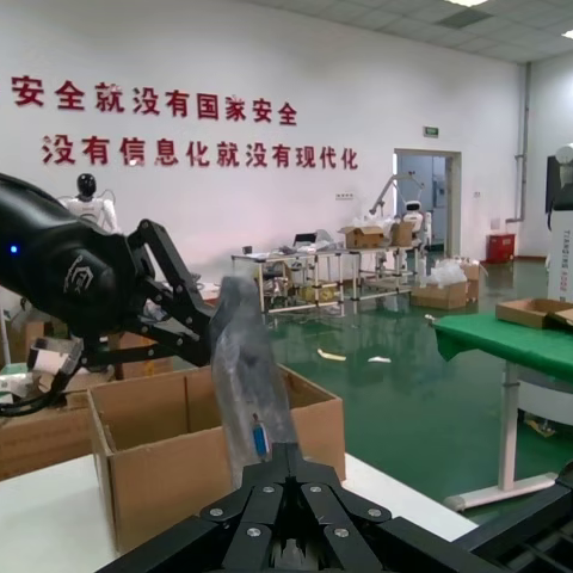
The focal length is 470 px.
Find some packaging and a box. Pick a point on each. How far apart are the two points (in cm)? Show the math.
Packaging: pixel (449, 297), depth ~ 472.8 cm
Box: pixel (160, 454), depth ~ 51.6 cm
Gap across the image ~ 210.4 cm
Depth gap = 472.8 - 51.6 = 421.2 cm
Total distance = sqrt(gap across the image**2 + depth gap**2) = sqrt(210.4**2 + 421.2**2) = 470.8 cm
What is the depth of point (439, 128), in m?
7.03
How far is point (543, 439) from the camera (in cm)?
215.8
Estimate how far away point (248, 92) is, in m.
5.60
